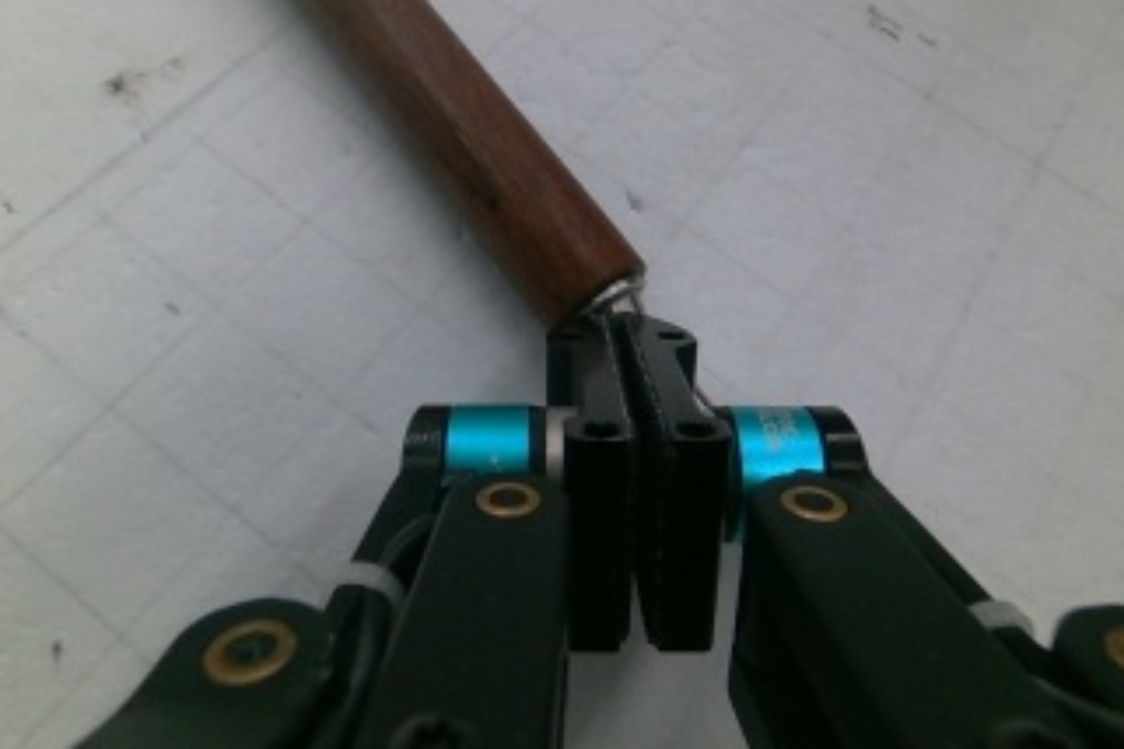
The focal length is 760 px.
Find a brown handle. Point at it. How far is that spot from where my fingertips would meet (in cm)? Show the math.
Where the fingertips would meet: pixel (608, 385), depth ≈ 11.2 cm
Brown handle: pixel (540, 229), depth ≈ 9.5 cm
Ahead = object depth - fingertip depth = 9.5 - 11.2 = -1.7 cm
Right of the fingertips ≈ -1.0 cm
Down from the fingertips ≈ -2.0 cm
Total distance = sqrt(ahead^2 + right^2 + down^2) = sqrt((-1.7)^2 + (-1.0)^2 + (-2.0)^2) = 2.8 cm
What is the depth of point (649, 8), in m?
0.15
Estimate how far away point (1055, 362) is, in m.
0.13
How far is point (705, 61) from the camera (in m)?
0.15
